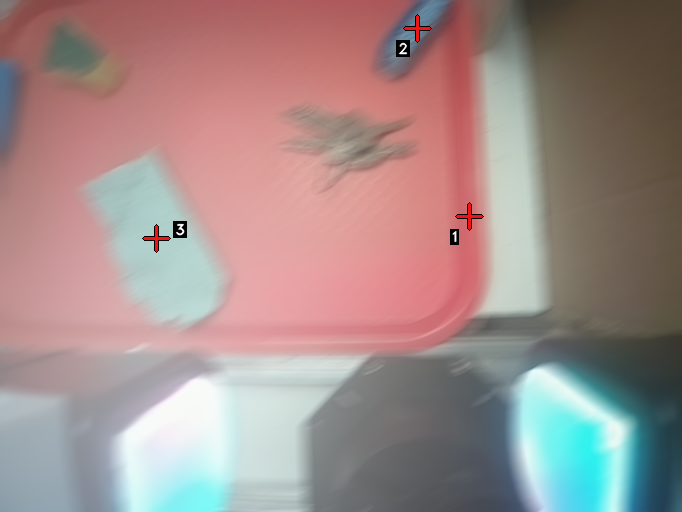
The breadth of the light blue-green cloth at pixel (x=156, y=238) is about 6.6 centimeters.
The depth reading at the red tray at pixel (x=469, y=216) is 27.8 centimeters.
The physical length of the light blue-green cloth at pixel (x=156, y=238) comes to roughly 12.9 centimeters.
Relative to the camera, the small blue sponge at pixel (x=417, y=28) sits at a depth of 27.7 centimeters.
